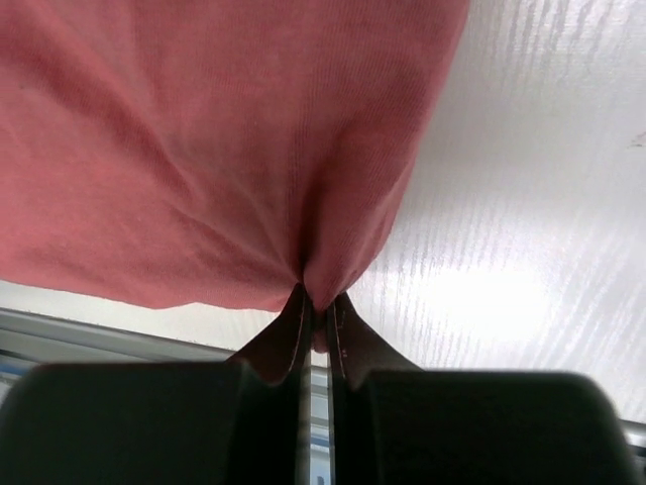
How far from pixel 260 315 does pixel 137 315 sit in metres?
0.08

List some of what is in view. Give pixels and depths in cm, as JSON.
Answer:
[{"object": "hem", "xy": [194, 296], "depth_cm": 17.5}]

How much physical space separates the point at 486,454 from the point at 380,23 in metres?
0.10

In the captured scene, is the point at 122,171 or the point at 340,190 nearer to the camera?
the point at 340,190

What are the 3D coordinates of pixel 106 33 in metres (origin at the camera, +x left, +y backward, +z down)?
(0.065, -0.119, -0.063)

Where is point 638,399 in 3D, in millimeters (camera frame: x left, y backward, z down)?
(-137, -166, 68)

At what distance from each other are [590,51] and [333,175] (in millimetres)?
79

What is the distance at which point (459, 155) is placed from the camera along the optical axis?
0.426ft

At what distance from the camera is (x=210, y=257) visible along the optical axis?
0.16 metres

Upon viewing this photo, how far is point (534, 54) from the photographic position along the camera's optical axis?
0.360 feet

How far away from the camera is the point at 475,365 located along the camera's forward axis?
17.8cm

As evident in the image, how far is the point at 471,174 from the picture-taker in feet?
0.43

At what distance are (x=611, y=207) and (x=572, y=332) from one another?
2.22 inches

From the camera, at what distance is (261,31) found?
0.367 feet

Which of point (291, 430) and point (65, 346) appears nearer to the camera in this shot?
point (291, 430)

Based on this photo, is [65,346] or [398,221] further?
[65,346]

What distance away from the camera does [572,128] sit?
0.12 meters

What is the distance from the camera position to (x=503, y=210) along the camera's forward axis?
136 millimetres
